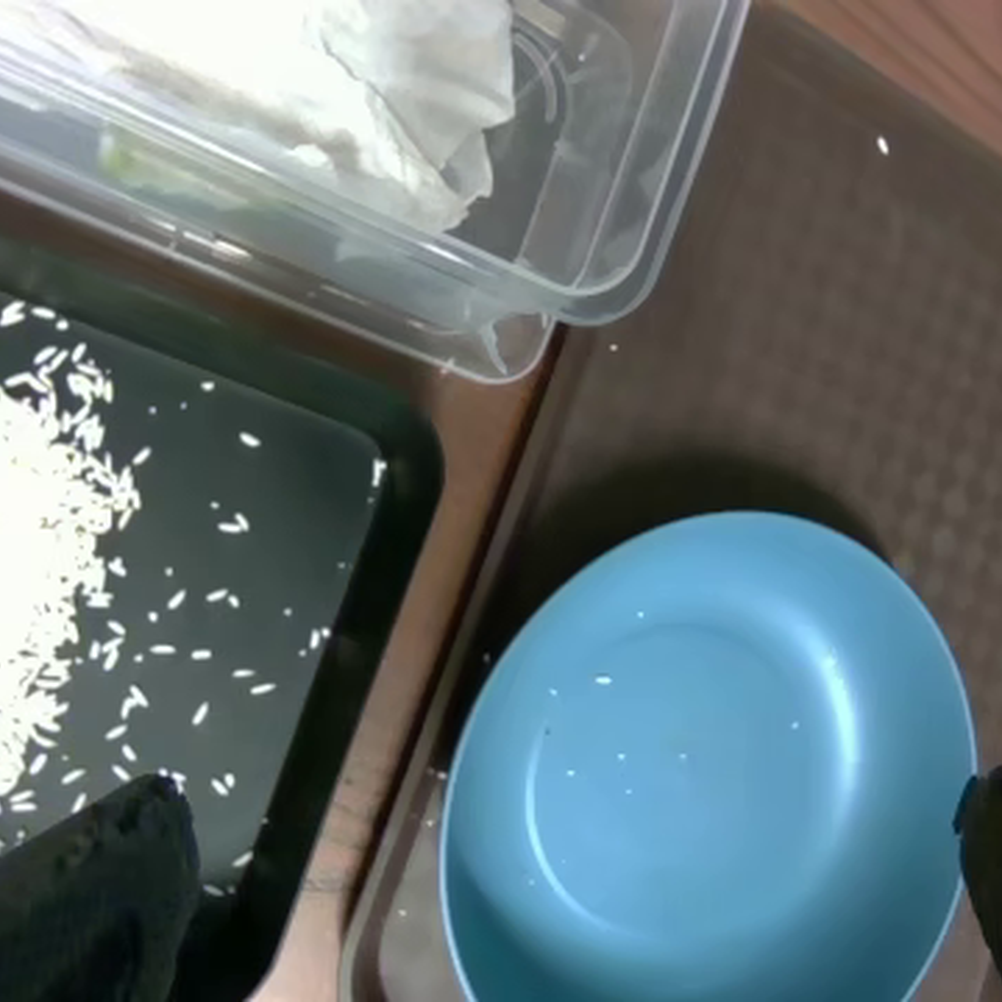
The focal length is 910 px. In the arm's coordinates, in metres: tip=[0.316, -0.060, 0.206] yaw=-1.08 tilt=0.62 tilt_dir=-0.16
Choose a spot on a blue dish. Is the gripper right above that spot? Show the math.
Blue dish: at (716, 752)
Going straight down, the gripper lands at: (307, 618)
Offset right in the picture ≈ 0.148 m
Offset up in the picture ≈ -0.054 m
Picture right, in the arm's axes = (cos(yaw), sin(yaw)) = (cos(-1.08), sin(-1.08)) = (0.471, -0.882)
Picture up, in the arm's axes = (-sin(yaw), cos(yaw)) = (0.882, 0.471)
Move = offset right × picture right + offset up × picture up = 0.148 × (0.471, -0.882) + (-0.054) × (0.882, 0.471) = (0.022, -0.156) m
New position = tip + move = (0.316, -0.060) + (0.022, -0.156) = (0.338, -0.216) m
Distance to move = √(0.022² + (-0.156)²) = 0.158 m
Lined up (within 0.02 m)? 0.158 ≥ 0.02, so no
